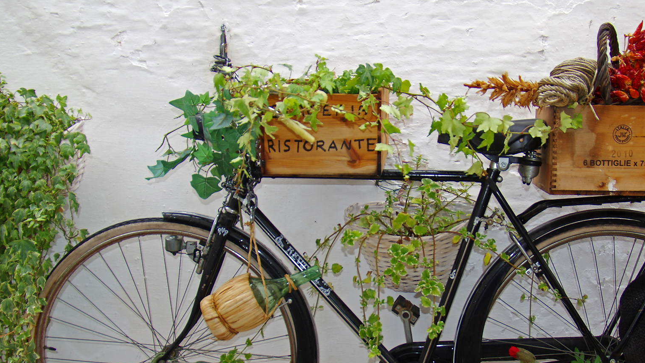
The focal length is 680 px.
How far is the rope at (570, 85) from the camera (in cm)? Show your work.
Edge pixels: (538, 82), (593, 82)
Physical span: about 13.2 cm
Span in pixels = 593 - 538 = 55 px
Depth = focal length * physical span / span in pixels = 680 * 13.2 / 55 = 163.2 cm
